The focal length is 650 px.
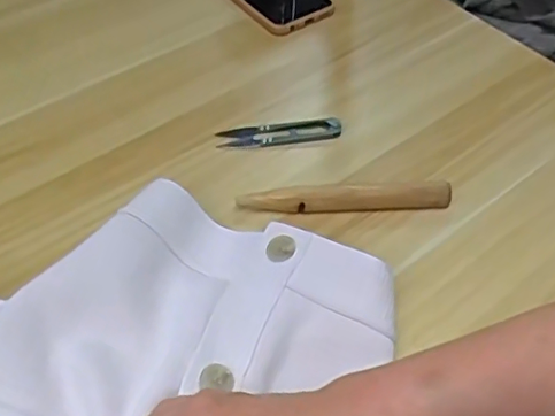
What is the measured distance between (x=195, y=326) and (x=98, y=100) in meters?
0.23

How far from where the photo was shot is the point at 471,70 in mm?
607

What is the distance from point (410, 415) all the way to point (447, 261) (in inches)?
7.26

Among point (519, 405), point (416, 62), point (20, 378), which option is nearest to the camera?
point (519, 405)

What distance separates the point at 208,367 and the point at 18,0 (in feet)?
1.65

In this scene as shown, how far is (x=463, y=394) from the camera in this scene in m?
0.30

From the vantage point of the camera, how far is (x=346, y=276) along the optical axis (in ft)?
1.37

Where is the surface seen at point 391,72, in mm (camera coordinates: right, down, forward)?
(107, -126, 603)

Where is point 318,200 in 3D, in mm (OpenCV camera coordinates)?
(31, -6, 478)

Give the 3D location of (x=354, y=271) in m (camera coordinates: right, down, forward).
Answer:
(0.050, 0.041, 0.418)

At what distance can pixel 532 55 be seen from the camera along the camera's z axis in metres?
0.61

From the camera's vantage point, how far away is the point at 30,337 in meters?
0.37

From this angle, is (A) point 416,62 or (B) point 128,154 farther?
(A) point 416,62

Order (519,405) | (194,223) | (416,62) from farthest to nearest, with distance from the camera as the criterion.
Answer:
(416,62) > (194,223) > (519,405)

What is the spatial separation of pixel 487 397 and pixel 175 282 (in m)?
0.21

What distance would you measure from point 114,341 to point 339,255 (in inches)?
5.92

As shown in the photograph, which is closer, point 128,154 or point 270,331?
point 270,331

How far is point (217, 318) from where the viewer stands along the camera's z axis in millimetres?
405

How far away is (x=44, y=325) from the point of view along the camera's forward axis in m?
0.38

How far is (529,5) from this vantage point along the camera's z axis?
67.57 inches

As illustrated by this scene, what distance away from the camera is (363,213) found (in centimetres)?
48.2

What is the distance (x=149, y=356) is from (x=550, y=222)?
315 millimetres
